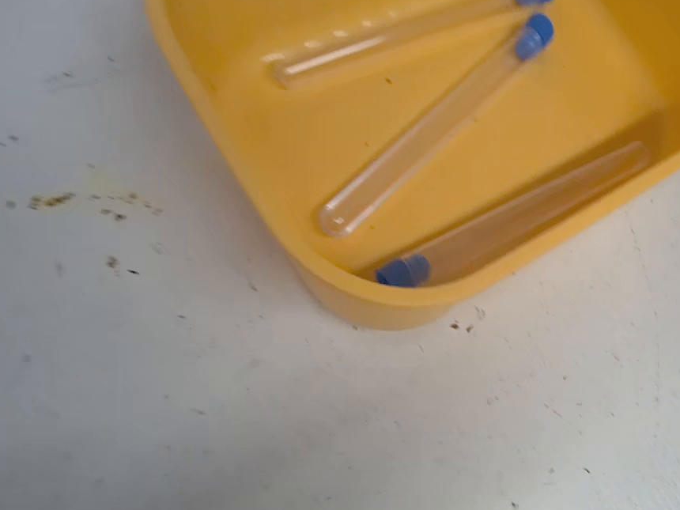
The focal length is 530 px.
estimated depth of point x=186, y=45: 0.219 metres
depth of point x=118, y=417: 0.211 metres
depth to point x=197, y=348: 0.222 metres
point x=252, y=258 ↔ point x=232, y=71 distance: 0.079 metres
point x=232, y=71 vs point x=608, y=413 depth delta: 0.036 metres
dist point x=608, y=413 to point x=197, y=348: 0.179 metres
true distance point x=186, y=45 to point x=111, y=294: 0.093 metres
